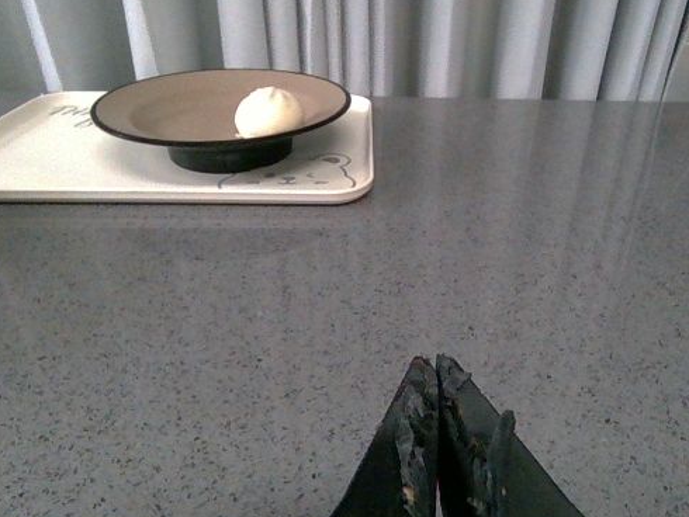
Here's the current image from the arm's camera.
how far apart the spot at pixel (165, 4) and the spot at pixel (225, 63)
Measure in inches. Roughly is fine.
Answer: 4 in
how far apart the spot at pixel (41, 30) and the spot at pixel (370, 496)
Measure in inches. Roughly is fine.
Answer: 30 in
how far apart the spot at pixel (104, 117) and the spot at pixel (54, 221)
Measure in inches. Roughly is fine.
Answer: 4 in
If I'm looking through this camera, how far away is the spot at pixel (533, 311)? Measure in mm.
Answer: 324 mm
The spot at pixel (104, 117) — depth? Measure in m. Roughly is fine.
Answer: 0.47 m
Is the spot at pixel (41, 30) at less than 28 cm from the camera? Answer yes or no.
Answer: No
